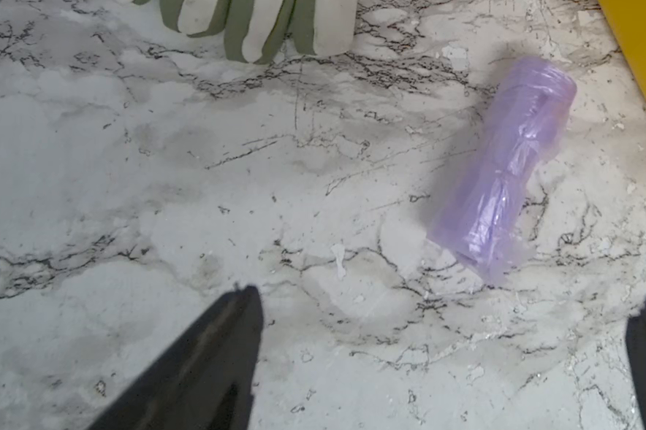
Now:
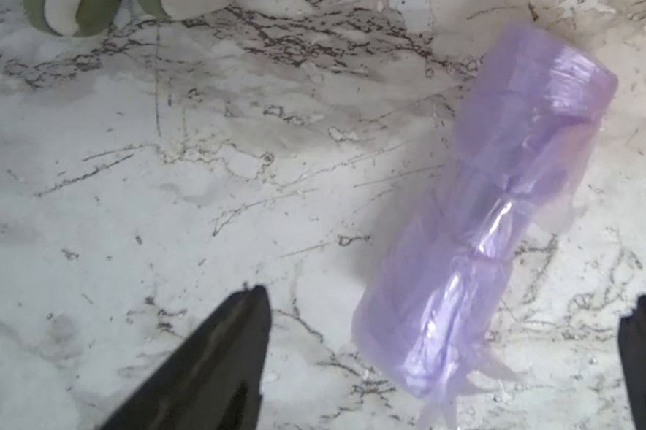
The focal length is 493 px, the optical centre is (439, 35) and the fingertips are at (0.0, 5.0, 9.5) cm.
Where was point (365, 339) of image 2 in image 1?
[439, 232]
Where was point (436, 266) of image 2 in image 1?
[485, 176]
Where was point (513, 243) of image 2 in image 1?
[526, 175]
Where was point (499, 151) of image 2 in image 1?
[516, 116]
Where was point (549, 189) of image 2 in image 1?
[546, 139]
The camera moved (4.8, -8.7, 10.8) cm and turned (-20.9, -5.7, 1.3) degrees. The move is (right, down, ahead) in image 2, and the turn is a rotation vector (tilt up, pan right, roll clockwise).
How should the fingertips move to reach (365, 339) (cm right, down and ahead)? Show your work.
Same point in image 1: (439, 232)
Lens distortion: small
Corrected for the turn = (439, 232) rotated by (20.9, 5.7, -1.3) degrees = (489, 42)
Disparity in y = 42 - 339 = -297 px
Pixels from centre = 42 - 35 = 7 px
Depth = (focal length * move down - pixels from centre * move ahead) / disparity = (493 * (-8.7) - 7 * 10.8) / (-297) = (-4289.1 - 75.6) / (-297) = -4364.7 / (-297) = 14.7 cm
Right of the camera ≈ -2.2 cm
Down from the camera ≈ 8.5 cm
From the fingertips = (right, down, depth) - fingertips = (-2.2, 8.5, 14.7) - (0.0, 5.0, 9.5) = (-2.2, 3.5, 5.2) cm
Would closing now pinch that exact spot? no
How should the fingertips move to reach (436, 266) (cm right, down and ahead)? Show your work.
Same point in image 1: (485, 176)
Lens distortion: small
Corrected for the turn = (485, 176) rotated by (20.9, 5.7, -1.3) degrees = (534, -9)
Disparity in y = -9 - 266 = -275 px
Pixels from centre = -9 - 35 = -44 px
Depth = (focal length * move down - pixels from centre * move ahead) / disparity = (493 * (-8.7) - (-44) * 10.8) / (-275) = (-4289.1 - (-475.2)) / (-275) = -3813.9 / (-275) = 13.9 cm
Right of the camera ≈ -0.1 cm
Down from the camera ≈ 6.1 cm
From the fingertips = (right, down, depth) - fingertips = (-0.1, 6.1, 13.9) - (0.0, 5.0, 9.5) = (-0.1, 1.1, 4.4) cm
Would closing now pinch that exact spot? no
